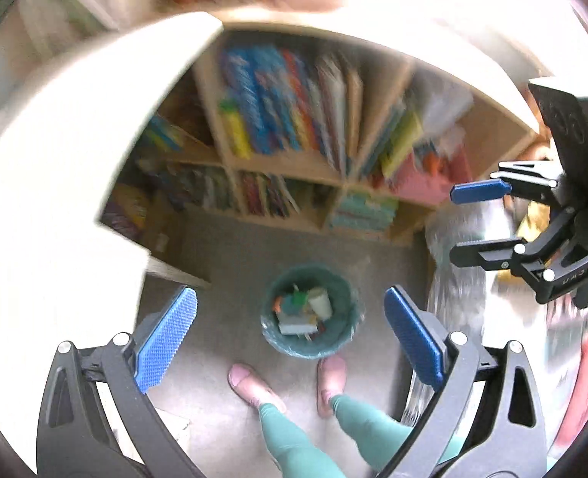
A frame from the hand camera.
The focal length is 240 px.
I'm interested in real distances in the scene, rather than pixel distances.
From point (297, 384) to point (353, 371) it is 21 cm.
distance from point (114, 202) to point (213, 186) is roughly 31 cm
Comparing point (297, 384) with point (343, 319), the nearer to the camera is point (343, 319).
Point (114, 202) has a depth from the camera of 46 cm.
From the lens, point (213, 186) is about 68 cm away.
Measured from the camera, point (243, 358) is 74 cm away.
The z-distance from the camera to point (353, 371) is 75 cm.
